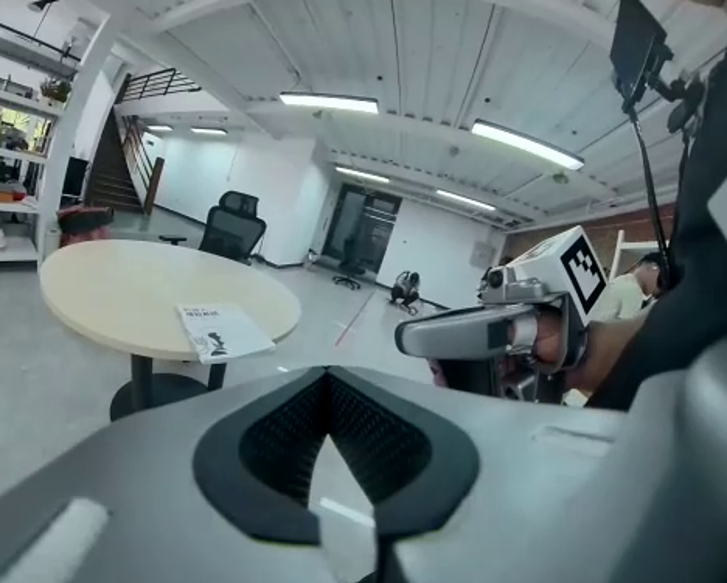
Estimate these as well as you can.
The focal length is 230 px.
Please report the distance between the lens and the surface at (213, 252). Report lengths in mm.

1559

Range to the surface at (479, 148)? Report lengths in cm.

267.0

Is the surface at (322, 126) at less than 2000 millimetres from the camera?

No

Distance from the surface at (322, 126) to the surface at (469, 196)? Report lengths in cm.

324.5

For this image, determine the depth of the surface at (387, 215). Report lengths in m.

5.286

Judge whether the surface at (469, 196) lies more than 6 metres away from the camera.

No

